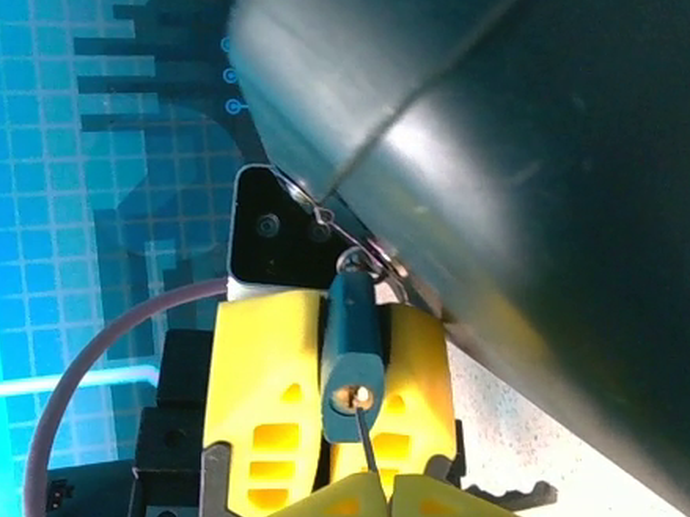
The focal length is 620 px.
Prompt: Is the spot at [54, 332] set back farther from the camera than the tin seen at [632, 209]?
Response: yep

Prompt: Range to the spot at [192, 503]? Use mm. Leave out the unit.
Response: 182

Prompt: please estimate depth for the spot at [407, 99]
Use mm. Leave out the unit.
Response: 54

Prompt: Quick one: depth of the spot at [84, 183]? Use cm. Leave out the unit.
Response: 71.9

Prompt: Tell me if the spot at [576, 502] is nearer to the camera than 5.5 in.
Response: nope

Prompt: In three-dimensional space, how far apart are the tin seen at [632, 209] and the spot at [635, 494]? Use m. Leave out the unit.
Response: 0.247

